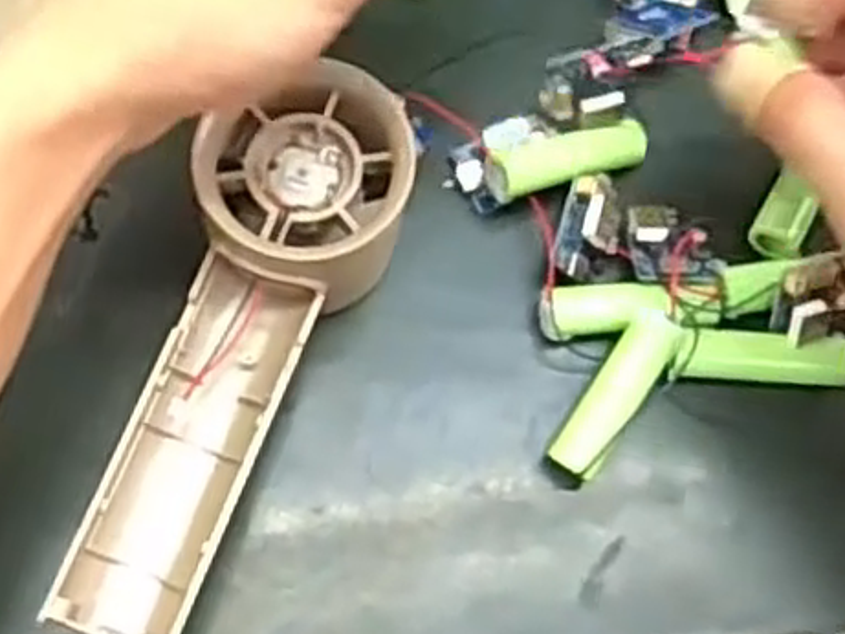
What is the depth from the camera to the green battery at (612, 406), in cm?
34.0
